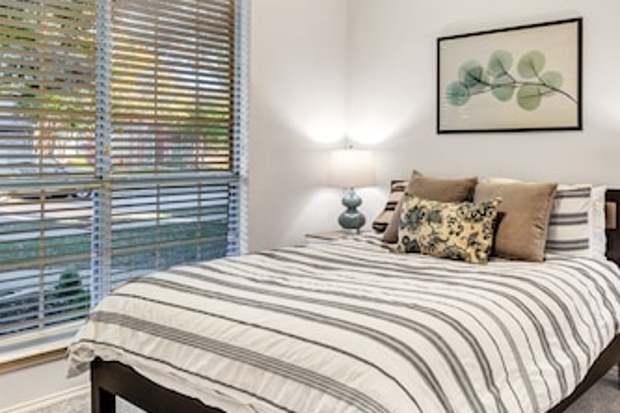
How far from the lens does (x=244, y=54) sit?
3.64 metres

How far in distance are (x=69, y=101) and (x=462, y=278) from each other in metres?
1.99

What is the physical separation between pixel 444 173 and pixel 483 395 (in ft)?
7.33

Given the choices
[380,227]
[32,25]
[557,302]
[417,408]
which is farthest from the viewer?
[380,227]

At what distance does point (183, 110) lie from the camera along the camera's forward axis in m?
3.38

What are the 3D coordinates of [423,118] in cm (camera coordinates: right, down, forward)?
(76, -59, 386)

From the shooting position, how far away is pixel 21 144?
2.73 m

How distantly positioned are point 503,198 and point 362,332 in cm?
151

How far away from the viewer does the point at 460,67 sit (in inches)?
142

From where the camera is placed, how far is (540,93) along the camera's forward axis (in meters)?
3.29

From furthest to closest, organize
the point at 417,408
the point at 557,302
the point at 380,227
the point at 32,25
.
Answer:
the point at 380,227
the point at 32,25
the point at 557,302
the point at 417,408

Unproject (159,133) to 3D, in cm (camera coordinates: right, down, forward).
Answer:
(-82, -41, 327)

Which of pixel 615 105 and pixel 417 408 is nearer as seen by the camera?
pixel 417 408

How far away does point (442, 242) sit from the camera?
2.77m

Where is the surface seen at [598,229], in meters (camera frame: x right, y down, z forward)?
(1.43, 0.11, 2.89)

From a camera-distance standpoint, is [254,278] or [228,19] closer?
[254,278]

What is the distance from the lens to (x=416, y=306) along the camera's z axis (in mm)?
1858

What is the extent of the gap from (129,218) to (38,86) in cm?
82

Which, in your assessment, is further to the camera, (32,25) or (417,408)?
(32,25)

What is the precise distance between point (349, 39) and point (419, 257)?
6.85ft

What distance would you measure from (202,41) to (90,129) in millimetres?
867

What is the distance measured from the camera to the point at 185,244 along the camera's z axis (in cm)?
349

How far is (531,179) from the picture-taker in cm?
336
